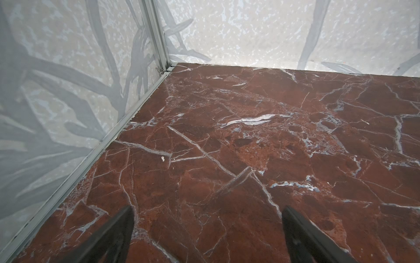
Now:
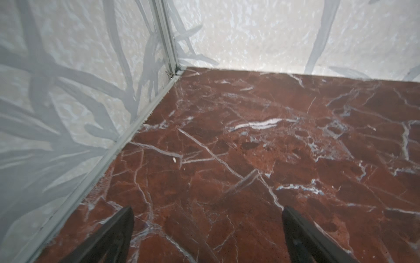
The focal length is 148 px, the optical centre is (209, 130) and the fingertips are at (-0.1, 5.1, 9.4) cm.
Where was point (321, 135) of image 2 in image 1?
[315, 130]
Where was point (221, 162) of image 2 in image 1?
[213, 160]
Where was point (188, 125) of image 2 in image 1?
[178, 122]
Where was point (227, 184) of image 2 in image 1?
[218, 183]
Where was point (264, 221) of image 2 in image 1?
[258, 221]
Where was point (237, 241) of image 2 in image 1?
[229, 244]
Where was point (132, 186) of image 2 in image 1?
[116, 188]
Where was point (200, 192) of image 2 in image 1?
[190, 193]
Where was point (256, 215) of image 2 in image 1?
[249, 216]
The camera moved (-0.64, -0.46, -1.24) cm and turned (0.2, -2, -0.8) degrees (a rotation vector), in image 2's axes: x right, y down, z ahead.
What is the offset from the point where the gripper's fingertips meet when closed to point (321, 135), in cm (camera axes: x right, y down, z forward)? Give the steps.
Same point in image 1: (315, 130)
Lens distortion: small
Corrected for the turn = (315, 130) rotated by (-0.2, 2, 0.8) degrees = (323, 132)
Parallax in y = 132 − 135 = -3 px, too small to triangulate
Depth by eye ≈ 23.8 cm
Right of the camera ≈ 18.2 cm
Down from the camera ≈ 0.6 cm
From the fingertips = (right, down, depth) − fingertips = (18.2, 0.6, 23.8) − (-0.1, 5.1, 9.4) = (18.3, -4.5, 14.4) cm
Between the fingers? no
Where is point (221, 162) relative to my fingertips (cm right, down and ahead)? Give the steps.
Same point in image 1: (213, 160)
Lens distortion: small
Corrected for the turn = (213, 160) rotated by (-0.2, 2, 0.8) degrees = (218, 161)
Parallax in x = 218 − 221 = -3 px, too small to triangulate
Depth by eye ≈ 21.9 cm
Right of the camera ≈ 1.9 cm
Down from the camera ≈ 4.4 cm
From the fingertips = (right, down, depth) − fingertips = (1.9, 4.4, 21.9) − (-0.1, 5.1, 9.4) = (2.0, -0.7, 12.5) cm
Between the fingers? no
